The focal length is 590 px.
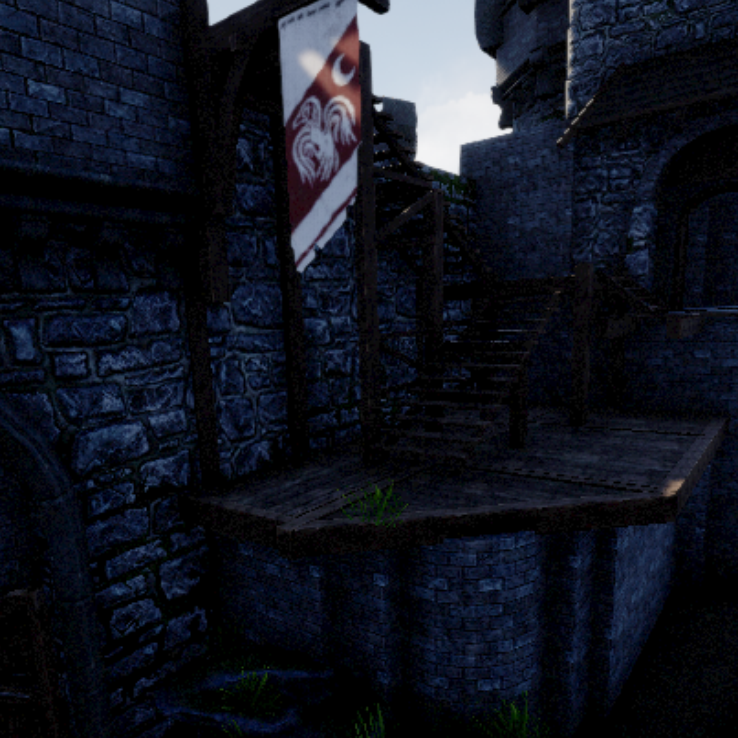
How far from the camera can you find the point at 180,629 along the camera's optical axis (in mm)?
8804

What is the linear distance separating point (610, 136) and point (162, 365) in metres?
12.2

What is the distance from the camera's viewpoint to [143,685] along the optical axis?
8.23 m

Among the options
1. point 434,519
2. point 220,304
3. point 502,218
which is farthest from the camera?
point 502,218

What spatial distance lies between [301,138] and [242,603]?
22.6 feet

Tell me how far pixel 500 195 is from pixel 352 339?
22.6 feet

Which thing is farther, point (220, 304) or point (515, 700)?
point (220, 304)

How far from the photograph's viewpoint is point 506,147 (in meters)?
16.4

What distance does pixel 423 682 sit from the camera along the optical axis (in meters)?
8.03

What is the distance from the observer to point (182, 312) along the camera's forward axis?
887 cm

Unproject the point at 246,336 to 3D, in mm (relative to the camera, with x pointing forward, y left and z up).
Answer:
(9928, 2119, 519)

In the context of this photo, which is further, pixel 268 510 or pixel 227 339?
pixel 227 339

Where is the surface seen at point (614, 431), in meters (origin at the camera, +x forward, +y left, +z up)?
(12.63, -5.04, -1.37)

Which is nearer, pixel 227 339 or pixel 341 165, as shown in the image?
pixel 341 165

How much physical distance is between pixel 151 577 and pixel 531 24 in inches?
800

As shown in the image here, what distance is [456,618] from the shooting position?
7.77 metres

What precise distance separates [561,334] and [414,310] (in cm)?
422

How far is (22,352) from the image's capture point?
6890 mm

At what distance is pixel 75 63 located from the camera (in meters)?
7.05

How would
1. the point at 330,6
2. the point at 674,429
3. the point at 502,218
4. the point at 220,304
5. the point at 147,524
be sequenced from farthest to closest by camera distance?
the point at 502,218, the point at 674,429, the point at 220,304, the point at 147,524, the point at 330,6

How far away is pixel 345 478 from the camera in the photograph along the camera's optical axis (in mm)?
9567

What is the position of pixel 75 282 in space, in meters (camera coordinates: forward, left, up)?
(7.48, 3.83, 1.09)

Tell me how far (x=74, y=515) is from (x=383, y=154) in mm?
7742
